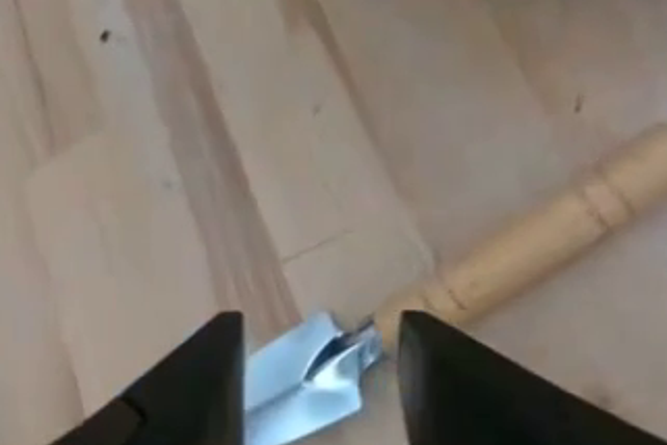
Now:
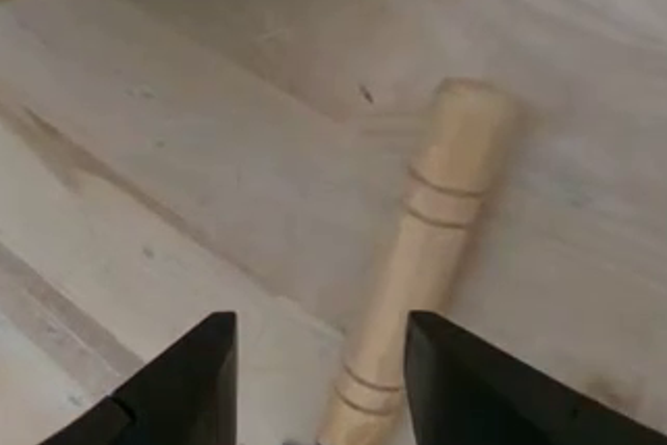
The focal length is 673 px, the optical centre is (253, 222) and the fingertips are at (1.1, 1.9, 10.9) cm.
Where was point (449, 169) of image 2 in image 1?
[631, 180]
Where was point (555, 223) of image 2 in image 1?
[650, 273]
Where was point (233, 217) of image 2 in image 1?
[407, 129]
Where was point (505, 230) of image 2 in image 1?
[614, 257]
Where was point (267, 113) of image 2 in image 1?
[490, 71]
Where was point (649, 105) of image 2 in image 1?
out of view
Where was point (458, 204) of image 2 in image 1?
[617, 209]
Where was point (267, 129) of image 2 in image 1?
[482, 82]
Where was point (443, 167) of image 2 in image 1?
[628, 176]
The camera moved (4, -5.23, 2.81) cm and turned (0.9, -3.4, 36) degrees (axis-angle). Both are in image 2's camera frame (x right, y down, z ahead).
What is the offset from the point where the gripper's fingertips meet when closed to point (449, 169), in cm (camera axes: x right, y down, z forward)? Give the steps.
Same point in image 1: (631, 180)
Lens distortion: small
Corrected for the turn = (631, 180) rotated by (-0.9, 3.4, -36) degrees = (583, -44)
Parallax in y = -44 - 169 = -213 px
Pixels from centre = -44 - 222 = -266 px
Depth = (focal length · move down - pixels from centre · move ahead) / parallax = (673 · (-5.23) - (-266) · 2.81) / (-213) = (-3519.79 - (-747.46)) / (-213) = -2772.33 / (-213) = 13.0 cm
Right of the camera = (x - centre x) · depth / focal length = (449 - 253) · 13.0 / 673 = 3.8 cm
Down from the camera = (y - centre y) · depth / focal length = (169 - 222) · 13.0 / 673 = -1.0 cm
From the fingertips = (right, down, depth) - fingertips = (3.8, -1.0, 13.0) - (1.1, 1.9, 10.9) = (2.7, -2.9, 2.1) cm
Is that point where the fingertips would close? no
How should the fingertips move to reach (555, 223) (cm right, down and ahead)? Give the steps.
Same point in image 1: (650, 273)
Lens distortion: small
Corrected for the turn = (650, 273) rotated by (-0.9, 3.4, -36) degrees = (658, 21)
Parallax in y = 21 - 223 = -202 px
Pixels from centre = 21 - 222 = -201 px
Depth = (focal length · move down - pixels from centre · move ahead) / parallax = (673 · (-5.23) - (-201) · 2.81) / (-202) = (-3519.79 - (-564.81)) / (-202) = -2954.98 / (-202) = 14.6 cm
Right of the camera = (x - centre x) · depth / focal length = (555 - 253) · 14.6 / 673 = 6.6 cm
Down from the camera = (y - centre y) · depth / focal length = (223 - 222) · 14.6 / 673 = 0.0 cm
From the fingertips = (right, down, depth) - fingertips = (6.6, 0.0, 14.6) - (1.1, 1.9, 10.9) = (5.5, -1.9, 3.7) cm
Is that point where the fingertips would close? no
